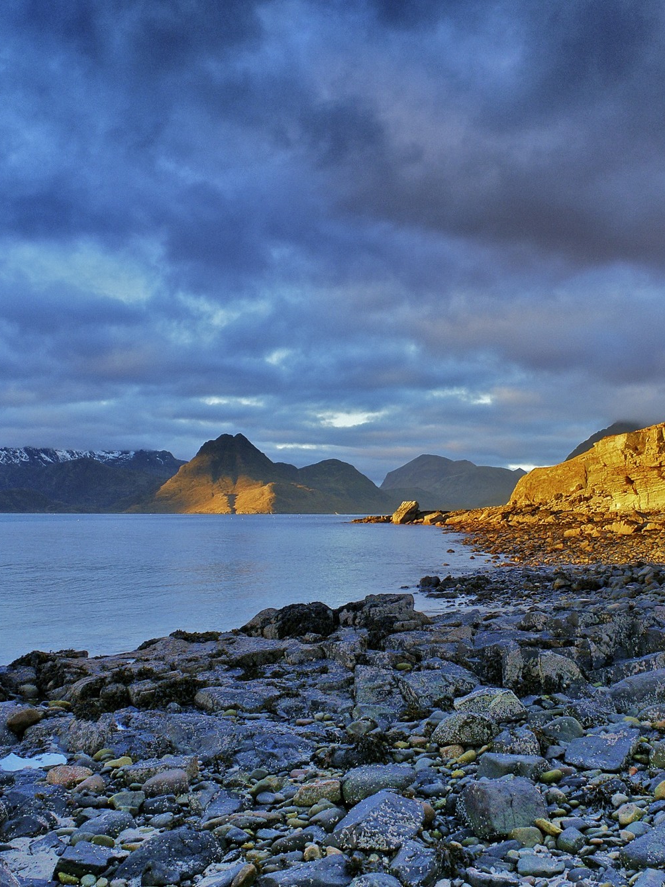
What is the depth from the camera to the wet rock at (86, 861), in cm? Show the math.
Edge pixels: (63, 853), (116, 861)
Actual size across the view ≈ 31.5 cm
Size in the image = sqrt((116 - 63)^2 + (861 - 853)^2) = 54 px
Focal length ≈ 690 px
Distance from the camera = focal length * actual size / size in the image = 690 * 31.5 / 54 = 402.5 cm
